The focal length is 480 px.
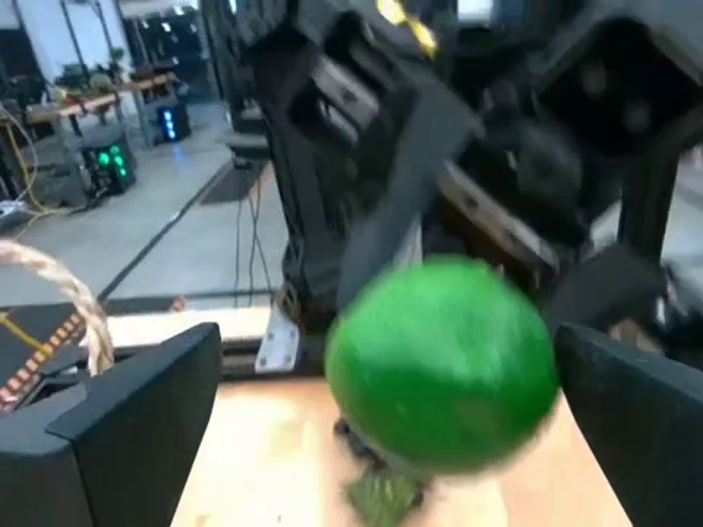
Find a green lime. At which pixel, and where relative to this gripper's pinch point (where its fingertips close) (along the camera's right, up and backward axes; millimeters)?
(444, 384), offset (10, -3, 20)

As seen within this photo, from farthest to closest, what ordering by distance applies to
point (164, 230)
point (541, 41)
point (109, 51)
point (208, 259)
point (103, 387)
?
point (109, 51) → point (164, 230) → point (208, 259) → point (541, 41) → point (103, 387)

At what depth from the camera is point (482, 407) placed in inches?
3.51

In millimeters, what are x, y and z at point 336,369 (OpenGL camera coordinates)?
(-3, -24, -105)

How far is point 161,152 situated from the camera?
551.0 centimetres

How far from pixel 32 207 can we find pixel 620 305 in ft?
16.49

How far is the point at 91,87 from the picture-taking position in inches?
184.63

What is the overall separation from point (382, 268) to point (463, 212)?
65 millimetres

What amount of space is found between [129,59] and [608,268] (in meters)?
5.85

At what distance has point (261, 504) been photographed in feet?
1.43

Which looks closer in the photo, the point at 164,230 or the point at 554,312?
the point at 554,312

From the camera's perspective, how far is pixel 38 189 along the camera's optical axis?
4.26m

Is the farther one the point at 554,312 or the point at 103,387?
the point at 554,312

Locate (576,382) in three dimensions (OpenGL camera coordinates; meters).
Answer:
(0.046, -0.024, -0.097)

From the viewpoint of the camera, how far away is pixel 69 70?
4583 mm

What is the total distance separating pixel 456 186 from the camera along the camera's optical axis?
0.18 meters

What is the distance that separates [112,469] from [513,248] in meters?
0.15

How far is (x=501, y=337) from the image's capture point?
92 mm
